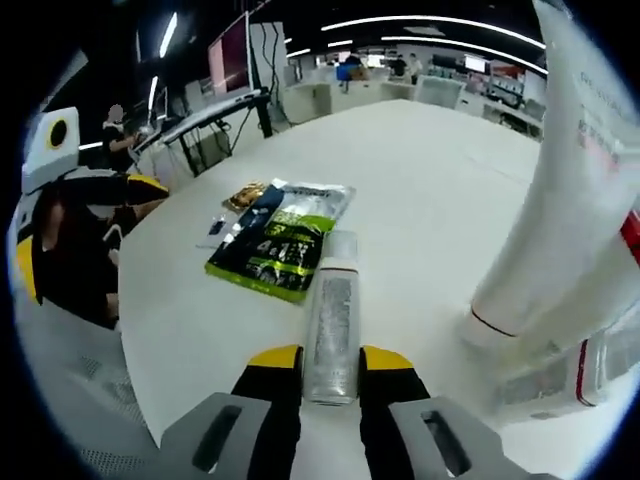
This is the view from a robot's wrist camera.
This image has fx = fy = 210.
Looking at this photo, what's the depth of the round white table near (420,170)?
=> I'd estimate 10.8 in.
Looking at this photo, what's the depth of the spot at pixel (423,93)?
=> I'd estimate 44.8 in.
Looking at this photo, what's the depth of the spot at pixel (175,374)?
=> I'd estimate 4.6 in.
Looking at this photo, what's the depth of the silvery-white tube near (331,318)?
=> I'd estimate 4.3 in.
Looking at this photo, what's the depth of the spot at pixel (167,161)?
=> I'd estimate 44.4 in.
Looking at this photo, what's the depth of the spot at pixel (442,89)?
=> I'd estimate 43.5 in.
